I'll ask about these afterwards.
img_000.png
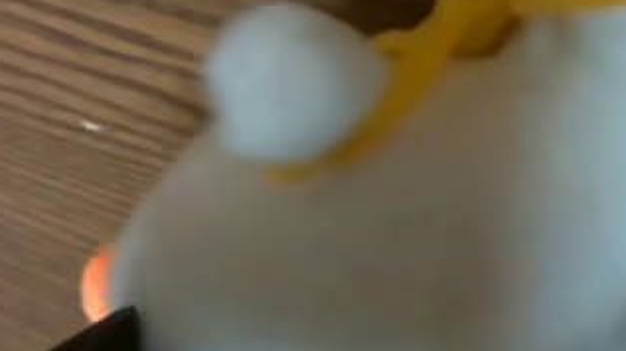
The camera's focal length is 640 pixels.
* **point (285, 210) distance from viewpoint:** 8.4 cm
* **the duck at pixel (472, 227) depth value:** 7.8 cm
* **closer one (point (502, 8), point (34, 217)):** Point (502, 8)
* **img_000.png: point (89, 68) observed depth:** 17.8 cm
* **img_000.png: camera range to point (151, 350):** 9.4 cm
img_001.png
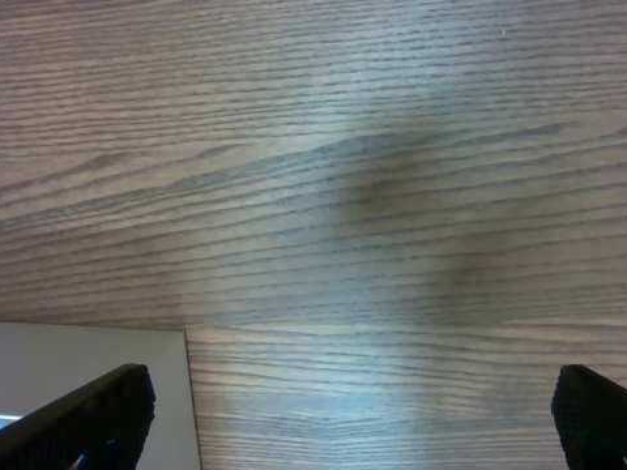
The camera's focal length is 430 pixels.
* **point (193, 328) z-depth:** 29.8 cm
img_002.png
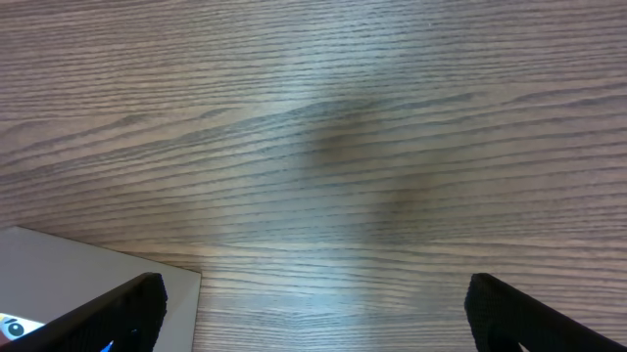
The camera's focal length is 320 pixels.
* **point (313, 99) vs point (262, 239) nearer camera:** Point (313, 99)
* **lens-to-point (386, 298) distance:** 28.4 cm
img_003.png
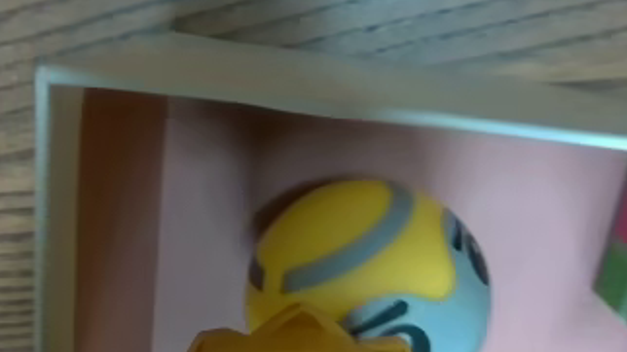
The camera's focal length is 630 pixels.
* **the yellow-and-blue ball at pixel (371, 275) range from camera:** 13.0 cm
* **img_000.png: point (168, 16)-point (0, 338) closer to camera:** Point (168, 16)
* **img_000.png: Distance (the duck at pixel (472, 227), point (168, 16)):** 11.0 cm
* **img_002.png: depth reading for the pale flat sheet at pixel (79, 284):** 24.7 cm
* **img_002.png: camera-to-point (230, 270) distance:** 29.4 cm
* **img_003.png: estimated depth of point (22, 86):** 16.8 cm
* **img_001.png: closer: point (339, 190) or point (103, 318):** Point (339, 190)
